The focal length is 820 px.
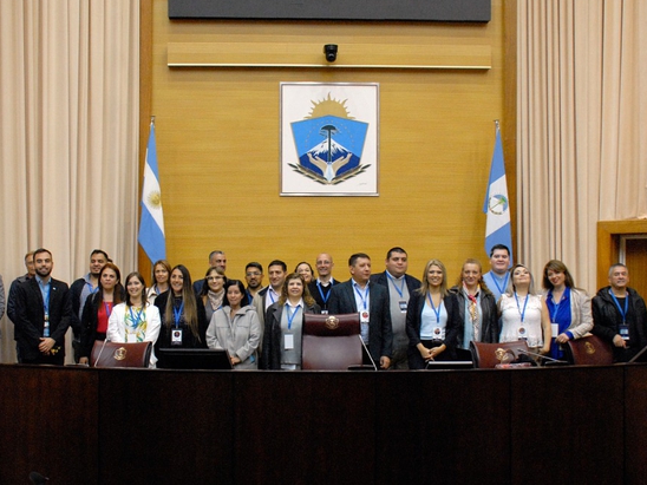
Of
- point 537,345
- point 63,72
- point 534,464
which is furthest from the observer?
point 63,72

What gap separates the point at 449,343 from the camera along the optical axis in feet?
17.9

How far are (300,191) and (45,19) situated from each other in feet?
9.27

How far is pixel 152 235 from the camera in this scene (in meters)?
7.41

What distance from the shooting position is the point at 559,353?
5.80 metres

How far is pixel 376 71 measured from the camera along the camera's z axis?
7905mm

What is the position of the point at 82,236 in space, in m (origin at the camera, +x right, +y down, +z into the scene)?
(-2.20, -0.05, 7.43)

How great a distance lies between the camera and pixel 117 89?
7.61m

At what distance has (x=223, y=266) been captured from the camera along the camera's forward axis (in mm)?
6805

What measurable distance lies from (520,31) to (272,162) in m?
2.73

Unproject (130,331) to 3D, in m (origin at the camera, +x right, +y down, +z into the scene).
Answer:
(-1.31, 0.60, 5.54)

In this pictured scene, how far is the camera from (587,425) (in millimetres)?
4499

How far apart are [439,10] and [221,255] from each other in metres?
3.28

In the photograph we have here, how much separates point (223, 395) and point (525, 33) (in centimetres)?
520

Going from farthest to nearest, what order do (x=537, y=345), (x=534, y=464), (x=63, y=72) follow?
1. (x=63, y=72)
2. (x=537, y=345)
3. (x=534, y=464)

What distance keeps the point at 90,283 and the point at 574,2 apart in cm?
519

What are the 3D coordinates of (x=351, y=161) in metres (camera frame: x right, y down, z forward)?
(0.27, -0.78, 7.84)

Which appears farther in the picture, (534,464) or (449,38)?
(449,38)

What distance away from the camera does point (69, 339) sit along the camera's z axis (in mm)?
7222

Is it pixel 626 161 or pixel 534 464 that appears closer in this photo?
pixel 534 464

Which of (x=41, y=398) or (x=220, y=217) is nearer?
(x=41, y=398)

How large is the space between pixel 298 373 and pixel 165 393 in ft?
2.40

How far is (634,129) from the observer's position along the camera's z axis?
298 inches
